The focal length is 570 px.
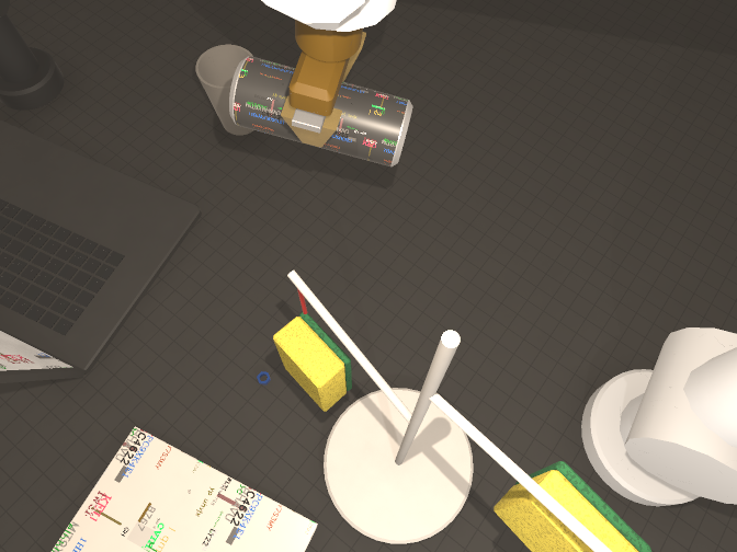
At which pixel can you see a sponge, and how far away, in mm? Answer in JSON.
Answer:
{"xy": [314, 360], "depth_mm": 446}

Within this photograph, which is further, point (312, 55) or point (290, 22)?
point (290, 22)

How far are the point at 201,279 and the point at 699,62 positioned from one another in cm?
79.4

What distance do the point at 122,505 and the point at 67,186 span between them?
0.398 metres

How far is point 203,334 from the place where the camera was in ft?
2.164

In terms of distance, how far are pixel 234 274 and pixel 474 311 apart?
291 millimetres

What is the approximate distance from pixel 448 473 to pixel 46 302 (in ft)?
1.592

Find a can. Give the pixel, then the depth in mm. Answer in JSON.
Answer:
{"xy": [359, 126], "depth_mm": 424}

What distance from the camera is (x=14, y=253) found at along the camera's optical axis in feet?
2.254

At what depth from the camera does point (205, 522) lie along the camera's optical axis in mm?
564

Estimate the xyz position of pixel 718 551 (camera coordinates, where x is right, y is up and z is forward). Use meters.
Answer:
(0.353, -0.278, 0.565)

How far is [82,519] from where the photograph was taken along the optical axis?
0.565 meters

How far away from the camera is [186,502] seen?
0.572 meters

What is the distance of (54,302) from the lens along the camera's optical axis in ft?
2.167

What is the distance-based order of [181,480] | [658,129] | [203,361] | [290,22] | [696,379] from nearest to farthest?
[696,379]
[181,480]
[203,361]
[658,129]
[290,22]

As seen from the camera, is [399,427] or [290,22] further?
[290,22]

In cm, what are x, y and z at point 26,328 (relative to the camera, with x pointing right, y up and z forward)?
(-38.0, -5.8, 64.8)

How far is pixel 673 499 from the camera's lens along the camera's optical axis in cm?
55.3

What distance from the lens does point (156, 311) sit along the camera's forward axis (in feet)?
2.202
